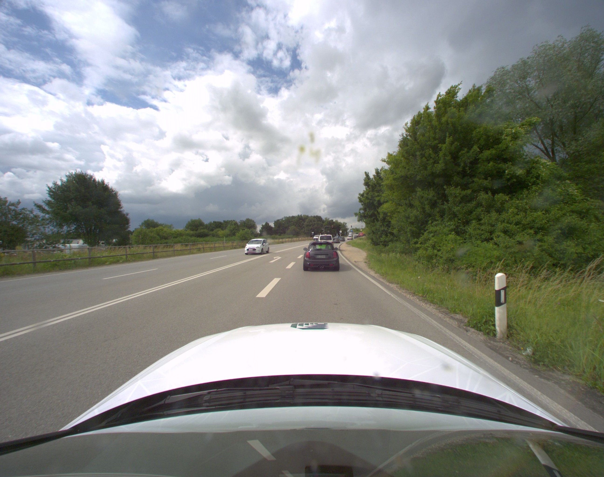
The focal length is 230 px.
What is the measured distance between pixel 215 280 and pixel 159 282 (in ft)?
6.49

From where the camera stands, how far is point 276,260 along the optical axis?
16.4 meters

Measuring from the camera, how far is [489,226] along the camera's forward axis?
9.01 metres

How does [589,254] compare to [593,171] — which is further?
[593,171]

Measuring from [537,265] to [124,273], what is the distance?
1640 centimetres

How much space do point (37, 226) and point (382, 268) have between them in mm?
30130

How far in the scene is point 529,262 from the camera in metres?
7.00

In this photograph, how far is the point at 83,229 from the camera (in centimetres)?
3461

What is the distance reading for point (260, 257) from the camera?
18.8 meters

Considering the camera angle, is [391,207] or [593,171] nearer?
[593,171]

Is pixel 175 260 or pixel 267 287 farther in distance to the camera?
pixel 175 260

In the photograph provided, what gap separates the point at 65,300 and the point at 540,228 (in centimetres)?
1503

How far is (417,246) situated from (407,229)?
3.51 ft

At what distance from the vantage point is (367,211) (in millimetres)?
25385

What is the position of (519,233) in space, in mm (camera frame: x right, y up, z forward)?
(7657, 135, 8111)

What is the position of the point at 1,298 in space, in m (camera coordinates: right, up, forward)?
(-8.40, -1.66, 6.23)

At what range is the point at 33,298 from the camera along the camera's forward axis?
240 inches

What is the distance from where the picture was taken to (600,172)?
1145 cm

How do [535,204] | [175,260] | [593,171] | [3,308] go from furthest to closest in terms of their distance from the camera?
[175,260] > [593,171] > [535,204] > [3,308]

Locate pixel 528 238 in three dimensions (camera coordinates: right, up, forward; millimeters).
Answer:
(7833, -40, 7971)

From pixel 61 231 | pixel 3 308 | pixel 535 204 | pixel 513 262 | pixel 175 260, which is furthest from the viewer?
pixel 61 231

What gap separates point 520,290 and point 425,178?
26.6 feet

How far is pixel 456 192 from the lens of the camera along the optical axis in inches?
400
